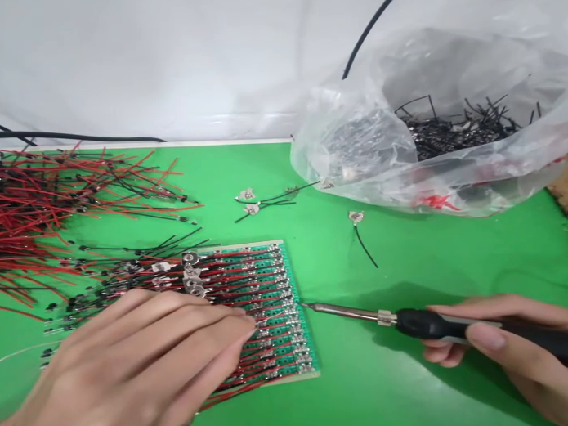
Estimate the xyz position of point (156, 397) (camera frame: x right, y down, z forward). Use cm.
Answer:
(-5.0, 9.6, 8.9)

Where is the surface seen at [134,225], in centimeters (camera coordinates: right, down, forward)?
(-12.7, 1.4, 21.1)

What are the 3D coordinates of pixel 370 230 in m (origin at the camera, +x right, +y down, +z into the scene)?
(0.077, 0.022, 0.242)

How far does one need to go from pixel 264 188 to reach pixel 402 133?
12.6 centimetres

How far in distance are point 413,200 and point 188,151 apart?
21.4cm

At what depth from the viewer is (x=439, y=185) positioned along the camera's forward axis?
21.6 centimetres

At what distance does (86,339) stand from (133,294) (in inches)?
1.34

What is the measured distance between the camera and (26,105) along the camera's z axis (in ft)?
0.755

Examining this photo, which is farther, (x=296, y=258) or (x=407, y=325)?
(x=296, y=258)

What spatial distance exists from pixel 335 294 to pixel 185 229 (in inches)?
5.58

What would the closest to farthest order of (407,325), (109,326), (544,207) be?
(109,326)
(407,325)
(544,207)

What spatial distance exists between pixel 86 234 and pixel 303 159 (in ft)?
0.658

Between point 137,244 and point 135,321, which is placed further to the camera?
point 137,244

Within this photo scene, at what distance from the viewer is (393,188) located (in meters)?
0.221

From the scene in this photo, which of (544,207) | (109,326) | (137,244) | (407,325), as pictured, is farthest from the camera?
(544,207)

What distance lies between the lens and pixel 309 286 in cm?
20.5

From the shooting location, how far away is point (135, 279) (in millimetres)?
175

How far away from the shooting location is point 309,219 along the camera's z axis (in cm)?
24.0

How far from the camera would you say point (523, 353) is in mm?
130

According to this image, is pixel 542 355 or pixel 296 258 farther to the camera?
pixel 296 258

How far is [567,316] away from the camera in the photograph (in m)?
0.157

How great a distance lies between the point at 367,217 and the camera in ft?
0.819

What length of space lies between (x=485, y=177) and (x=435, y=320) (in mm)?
136
